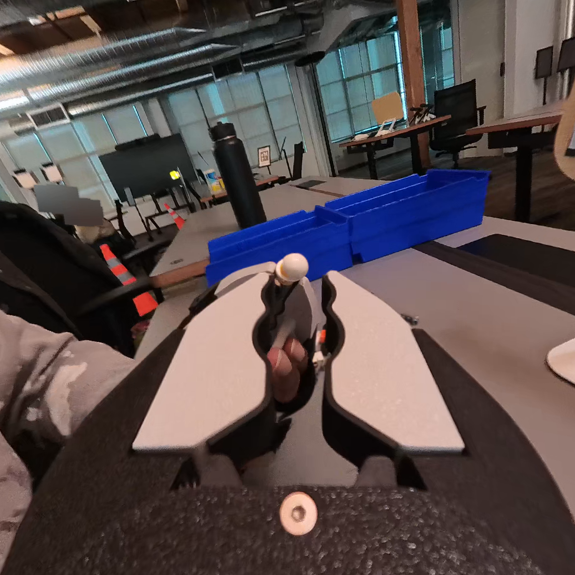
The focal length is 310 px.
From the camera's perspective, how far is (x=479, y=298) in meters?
0.41

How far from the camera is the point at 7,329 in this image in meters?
0.32

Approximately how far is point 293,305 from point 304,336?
28 mm

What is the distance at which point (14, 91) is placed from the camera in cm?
478.0

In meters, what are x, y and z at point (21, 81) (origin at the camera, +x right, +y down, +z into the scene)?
(-3.716, -2.878, 4.602)

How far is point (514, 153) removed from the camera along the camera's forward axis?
4457 mm

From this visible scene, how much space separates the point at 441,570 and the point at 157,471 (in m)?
0.05

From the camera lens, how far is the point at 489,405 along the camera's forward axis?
69mm

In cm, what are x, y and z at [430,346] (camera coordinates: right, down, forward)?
(4.1, 1.7, 8.6)

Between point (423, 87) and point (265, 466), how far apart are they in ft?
16.54

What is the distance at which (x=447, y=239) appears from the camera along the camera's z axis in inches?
24.21

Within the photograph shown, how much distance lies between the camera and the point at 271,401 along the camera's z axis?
0.07 m

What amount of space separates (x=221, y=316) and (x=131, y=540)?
0.201ft

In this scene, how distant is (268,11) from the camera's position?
4.79 meters

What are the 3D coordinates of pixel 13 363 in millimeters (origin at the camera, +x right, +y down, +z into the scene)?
(-266, 76, 311)

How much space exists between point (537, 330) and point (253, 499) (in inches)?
15.32

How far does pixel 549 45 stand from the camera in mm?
3925
